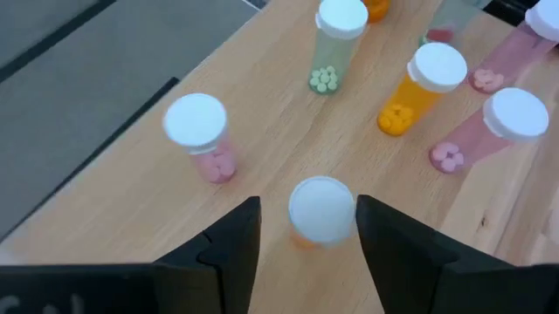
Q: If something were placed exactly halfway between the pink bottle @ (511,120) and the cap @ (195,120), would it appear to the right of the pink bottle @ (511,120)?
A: no
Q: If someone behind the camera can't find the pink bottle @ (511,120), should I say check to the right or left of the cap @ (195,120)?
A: right
